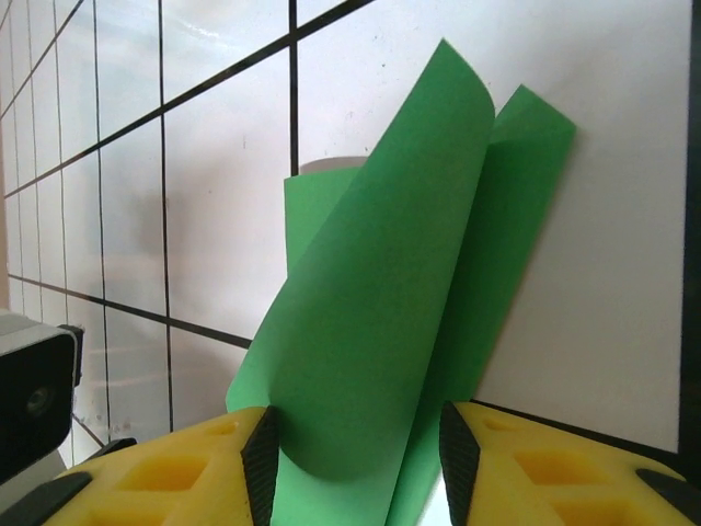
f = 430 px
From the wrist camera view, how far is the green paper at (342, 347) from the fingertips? The straight-line distance between the gripper tips and the green paper at (342, 347) is 18mm.
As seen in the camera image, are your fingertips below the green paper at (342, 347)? Yes.
